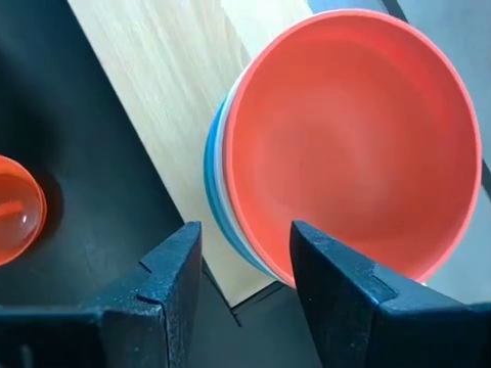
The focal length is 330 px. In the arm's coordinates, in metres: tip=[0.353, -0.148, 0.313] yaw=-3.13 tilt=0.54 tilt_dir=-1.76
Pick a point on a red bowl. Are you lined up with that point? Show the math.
Red bowl: at (357, 134)
Going straight down, the gripper lands at: (226, 241)
Error right in the image ~ 0.091 m
Error up in the image ~ 0.072 m
Image right, in the arm's axes = (cos(yaw), sin(yaw)) = (cos(-3.13), sin(-3.13)) = (-1.000, -0.012)
Image up, in the arm's axes = (-sin(yaw), cos(yaw)) = (0.012, -1.000)
Move = error right * image right + error up * image up = 0.091 * (-1.000, -0.012) + 0.072 * (0.012, -1.000) = (-0.090, -0.073) m
Goal = tip + move = (0.353, -0.148) + (-0.090, -0.073) = (0.263, -0.221) m
Length of the move = sqrt((-0.090)**2 + (-0.073)**2) = 0.116 m
Lined up (within 0.02 m)? 0.116 >= 0.02, so no
